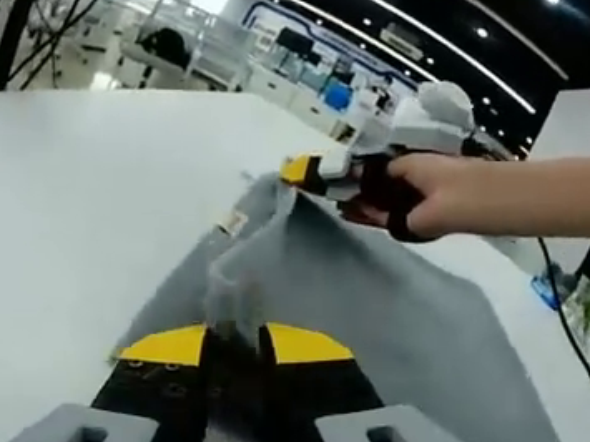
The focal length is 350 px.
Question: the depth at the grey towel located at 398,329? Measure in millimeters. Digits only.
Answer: 264

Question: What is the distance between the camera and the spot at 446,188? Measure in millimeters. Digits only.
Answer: 242

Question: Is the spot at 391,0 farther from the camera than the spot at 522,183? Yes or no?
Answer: Yes

